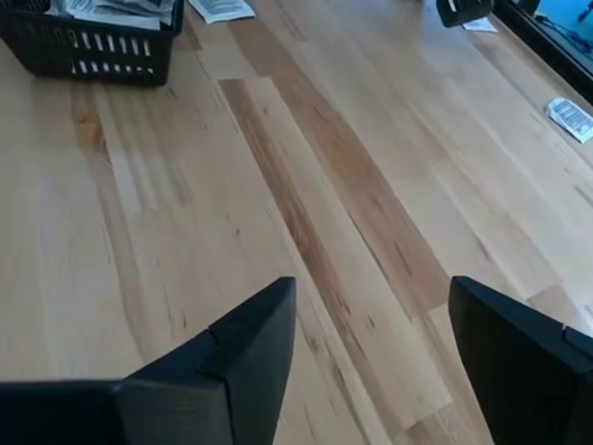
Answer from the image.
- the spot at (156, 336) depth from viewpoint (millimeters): 207
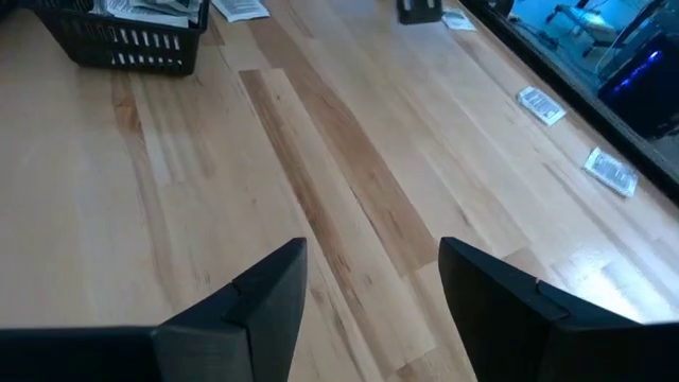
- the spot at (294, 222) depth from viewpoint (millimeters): 243
